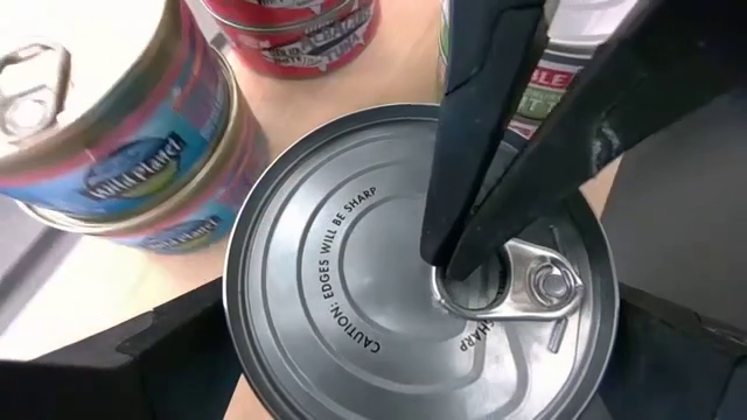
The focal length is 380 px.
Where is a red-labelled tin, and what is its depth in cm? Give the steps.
Location: (297, 51)
Edge pixels: (237, 53), (375, 32)
Size in the image = √((375 − 237)² + (53 − 32)²) = 140 px
Real size ≈ 6.7 cm
Depth = focal length × real size / size in the image = 380 × 6.7 / 140 = 18.2 cm
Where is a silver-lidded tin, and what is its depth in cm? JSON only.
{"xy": [356, 351], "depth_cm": 7.6}
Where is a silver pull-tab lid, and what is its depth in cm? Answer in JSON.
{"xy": [35, 65], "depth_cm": 9.3}
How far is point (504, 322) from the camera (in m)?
0.08
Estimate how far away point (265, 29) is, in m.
0.16
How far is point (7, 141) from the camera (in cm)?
8.6
